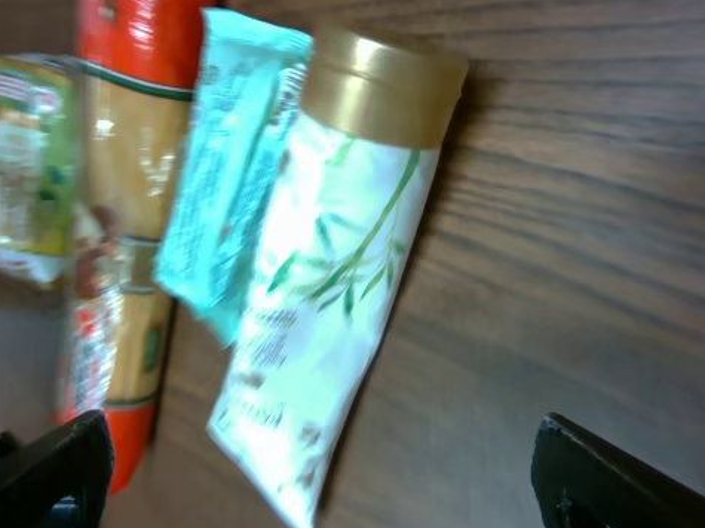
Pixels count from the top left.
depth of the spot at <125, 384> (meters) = 0.27
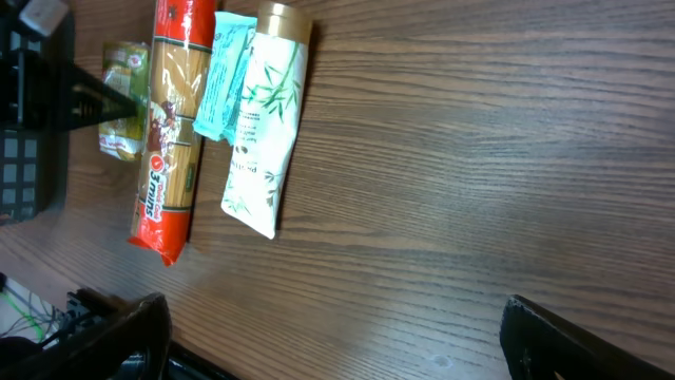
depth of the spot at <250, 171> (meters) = 0.32
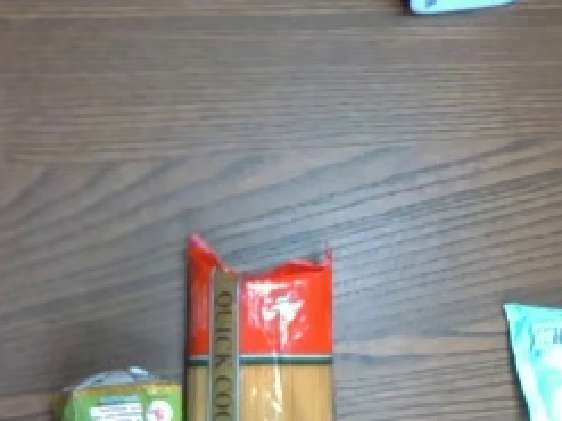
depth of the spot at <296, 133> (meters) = 0.47
